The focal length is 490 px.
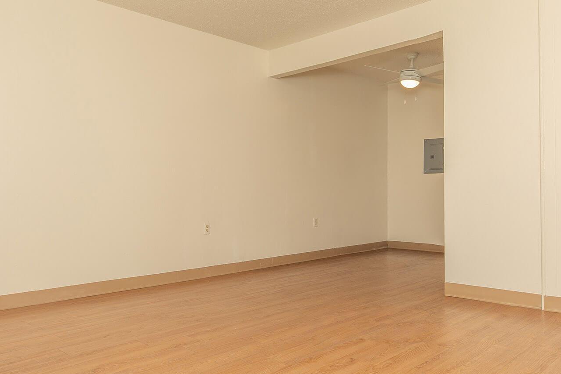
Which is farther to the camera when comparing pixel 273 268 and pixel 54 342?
pixel 273 268

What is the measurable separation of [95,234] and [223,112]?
203 cm

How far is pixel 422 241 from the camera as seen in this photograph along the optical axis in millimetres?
7655

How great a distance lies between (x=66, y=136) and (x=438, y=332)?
3.52 meters

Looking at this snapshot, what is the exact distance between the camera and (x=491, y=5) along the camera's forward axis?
4.10 metres

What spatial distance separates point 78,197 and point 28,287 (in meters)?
0.86

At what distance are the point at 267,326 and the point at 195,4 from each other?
122 inches

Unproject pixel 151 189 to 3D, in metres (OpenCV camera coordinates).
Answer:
(-1.31, 0.03, 5.04)

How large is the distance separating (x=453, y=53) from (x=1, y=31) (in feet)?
12.7

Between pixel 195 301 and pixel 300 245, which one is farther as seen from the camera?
pixel 300 245

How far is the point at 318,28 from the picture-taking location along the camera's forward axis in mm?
5372

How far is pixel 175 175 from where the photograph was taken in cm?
526

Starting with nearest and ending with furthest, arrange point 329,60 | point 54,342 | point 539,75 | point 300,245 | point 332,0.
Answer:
point 54,342 < point 539,75 < point 332,0 < point 329,60 < point 300,245

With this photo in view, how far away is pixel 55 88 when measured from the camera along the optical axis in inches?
173

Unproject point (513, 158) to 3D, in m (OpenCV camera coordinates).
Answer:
(1.92, -0.24, 3.96)

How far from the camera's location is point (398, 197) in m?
7.91

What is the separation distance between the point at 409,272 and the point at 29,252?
3.95 m

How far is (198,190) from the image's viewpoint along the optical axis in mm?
5468

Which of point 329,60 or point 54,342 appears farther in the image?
point 329,60

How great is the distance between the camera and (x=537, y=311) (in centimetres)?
372

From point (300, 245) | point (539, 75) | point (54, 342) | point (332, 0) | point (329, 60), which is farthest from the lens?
point (300, 245)

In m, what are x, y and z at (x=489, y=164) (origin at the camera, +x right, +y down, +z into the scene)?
(1.79, -0.19, 4.12)

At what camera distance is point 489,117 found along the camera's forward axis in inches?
162
